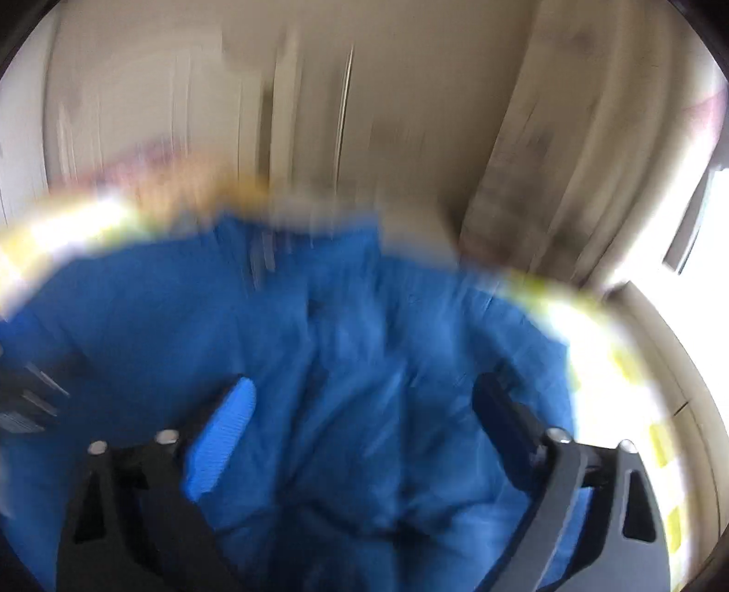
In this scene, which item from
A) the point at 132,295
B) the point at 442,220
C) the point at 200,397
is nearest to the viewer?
the point at 200,397

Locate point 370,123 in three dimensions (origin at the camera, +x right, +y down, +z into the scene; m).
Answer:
(0.019, -0.570, 0.821)

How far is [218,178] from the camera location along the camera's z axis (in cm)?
82.1

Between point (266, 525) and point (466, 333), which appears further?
point (466, 333)

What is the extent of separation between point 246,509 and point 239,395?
1.90 inches

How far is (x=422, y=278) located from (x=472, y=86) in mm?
863

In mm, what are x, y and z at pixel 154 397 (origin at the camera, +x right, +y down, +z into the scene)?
(-107, 51, 109)

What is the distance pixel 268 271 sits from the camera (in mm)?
231

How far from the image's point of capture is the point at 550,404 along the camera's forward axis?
13.3 cm

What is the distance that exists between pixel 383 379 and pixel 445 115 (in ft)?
3.079

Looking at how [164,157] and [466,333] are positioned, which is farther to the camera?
[164,157]

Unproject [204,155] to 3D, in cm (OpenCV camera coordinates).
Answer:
(-59.3, -52.5, 84.4)

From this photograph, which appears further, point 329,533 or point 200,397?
point 200,397

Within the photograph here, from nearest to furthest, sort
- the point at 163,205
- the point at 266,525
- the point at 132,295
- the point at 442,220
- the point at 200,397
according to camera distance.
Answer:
the point at 266,525, the point at 200,397, the point at 132,295, the point at 163,205, the point at 442,220

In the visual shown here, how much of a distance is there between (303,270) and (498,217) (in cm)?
61.0

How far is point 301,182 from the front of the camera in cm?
94.1

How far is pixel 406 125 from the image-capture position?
81.6cm

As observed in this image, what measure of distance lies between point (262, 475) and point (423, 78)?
1.013 m

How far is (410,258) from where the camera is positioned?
276 mm

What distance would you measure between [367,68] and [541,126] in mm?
561

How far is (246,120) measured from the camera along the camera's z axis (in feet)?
2.577

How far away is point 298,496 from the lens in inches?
3.61

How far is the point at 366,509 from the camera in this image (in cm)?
8.9
